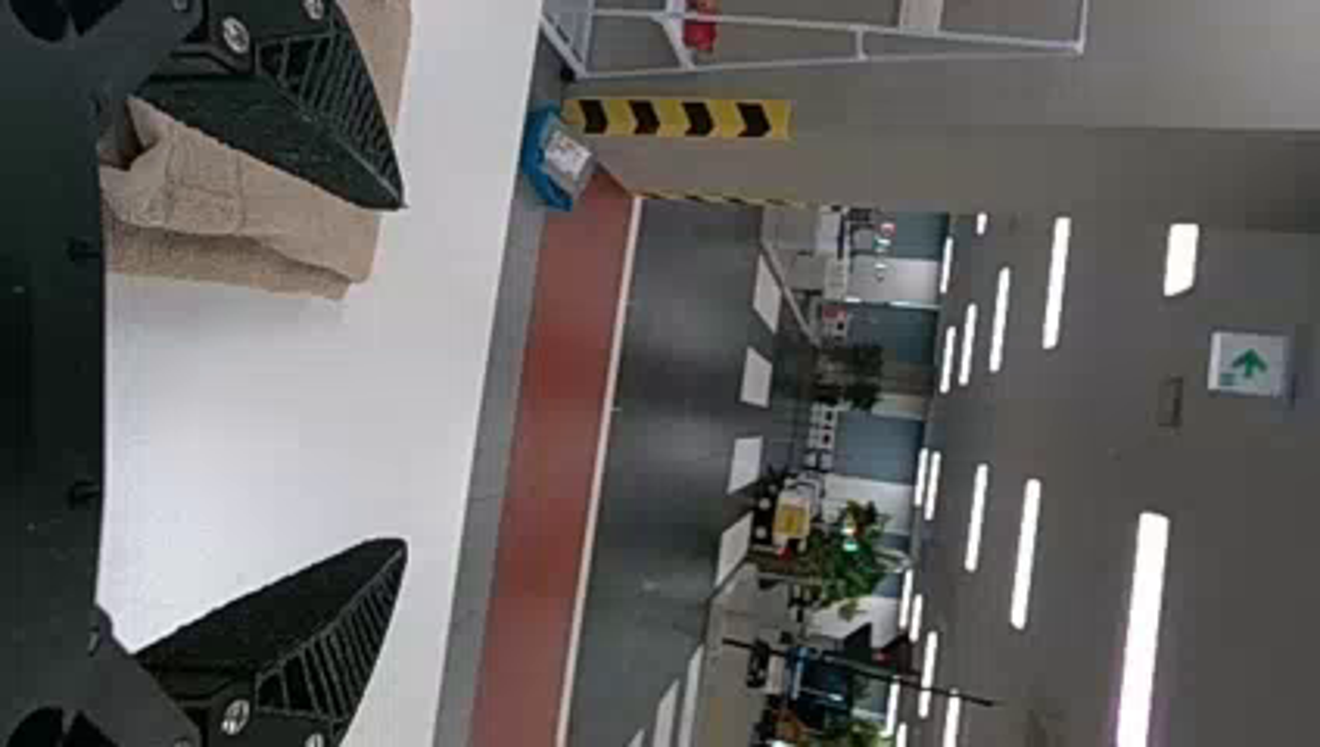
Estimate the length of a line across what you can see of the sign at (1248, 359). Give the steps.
Real span ≈ 22.9 cm
Endpoints: (1246, 392), (1250, 333)
Apparent span = √((1250 - 1246)² + (392 - 333)²) = 59 px
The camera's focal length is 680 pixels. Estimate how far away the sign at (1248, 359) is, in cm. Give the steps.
Distance = focal length × real span / apparent span = 680 × 22.9 / 59 = 263.9 cm
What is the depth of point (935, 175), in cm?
243.6
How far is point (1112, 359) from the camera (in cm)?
460.5
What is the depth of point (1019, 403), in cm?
704.6
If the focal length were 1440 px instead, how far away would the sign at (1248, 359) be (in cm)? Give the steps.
Distance = focal length × real span / apparent span = 1440 × 22.9 / 59 = 558.9 cm
